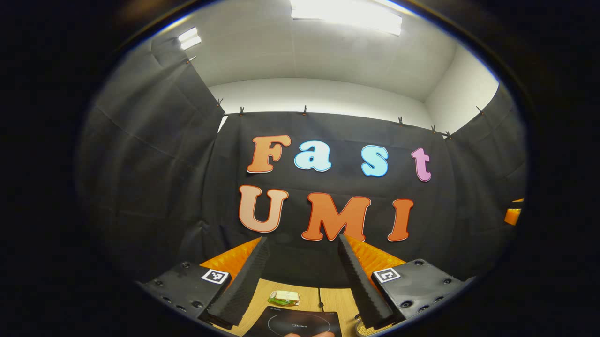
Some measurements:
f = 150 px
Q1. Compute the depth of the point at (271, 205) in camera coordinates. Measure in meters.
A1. Somewhere near 0.790 m.

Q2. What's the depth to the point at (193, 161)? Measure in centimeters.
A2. I'd estimate 79.0 cm.

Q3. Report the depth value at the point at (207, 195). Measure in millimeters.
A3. Its depth is about 799 mm.

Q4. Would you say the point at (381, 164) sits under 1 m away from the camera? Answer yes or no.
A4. yes

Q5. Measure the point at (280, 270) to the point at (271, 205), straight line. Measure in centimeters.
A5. It comes to 44.1 cm.

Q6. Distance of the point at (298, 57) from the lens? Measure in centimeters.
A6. Maybe 168.4 cm.

